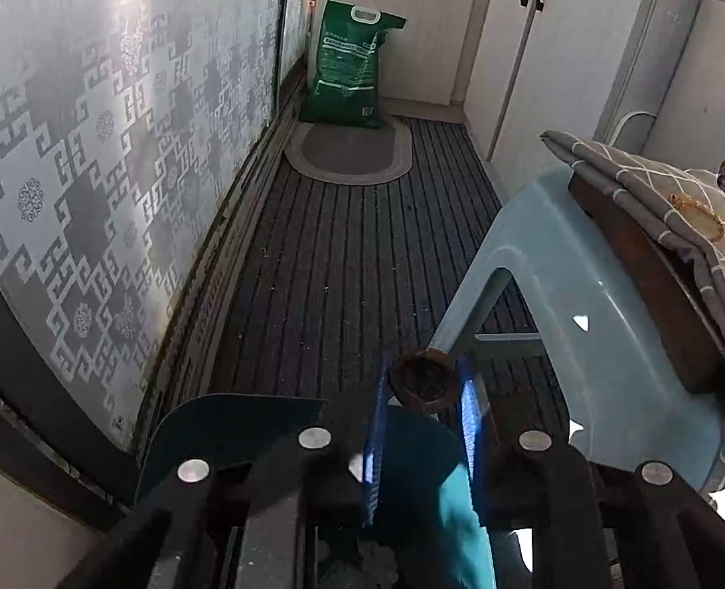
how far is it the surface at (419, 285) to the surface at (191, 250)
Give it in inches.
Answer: 17.2
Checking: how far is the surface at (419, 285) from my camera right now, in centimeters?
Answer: 79.5
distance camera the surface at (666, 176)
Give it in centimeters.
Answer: 23.1
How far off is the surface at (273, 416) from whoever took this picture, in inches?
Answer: 11.5
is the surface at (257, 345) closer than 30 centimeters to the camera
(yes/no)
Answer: No
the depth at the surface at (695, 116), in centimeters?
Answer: 38.4
